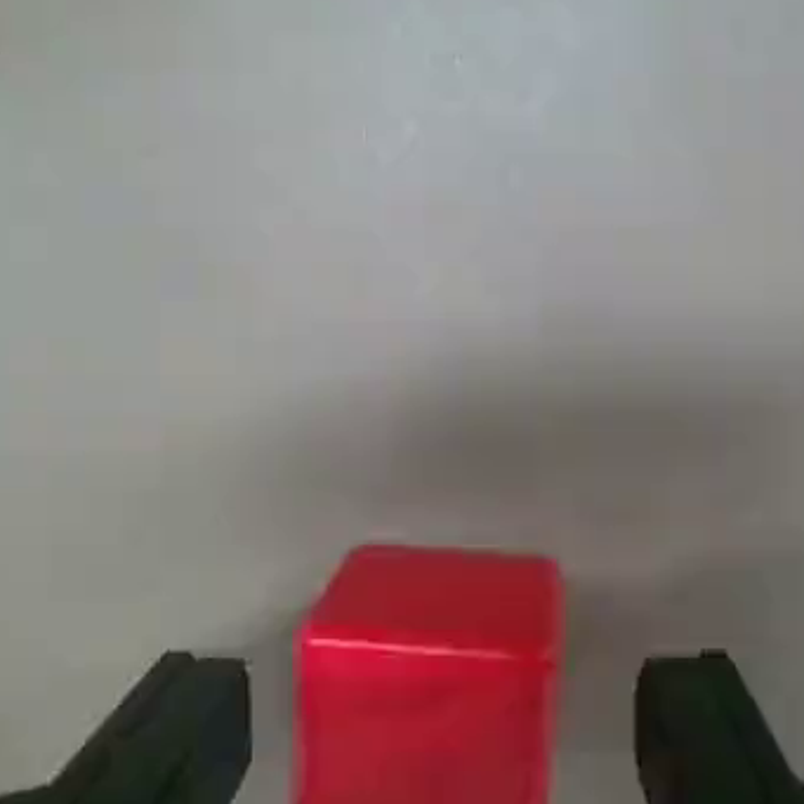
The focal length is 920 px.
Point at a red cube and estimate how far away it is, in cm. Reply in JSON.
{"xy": [425, 717], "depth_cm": 16.0}
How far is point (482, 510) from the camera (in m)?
0.210
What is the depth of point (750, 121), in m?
0.194
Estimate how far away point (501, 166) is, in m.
0.198
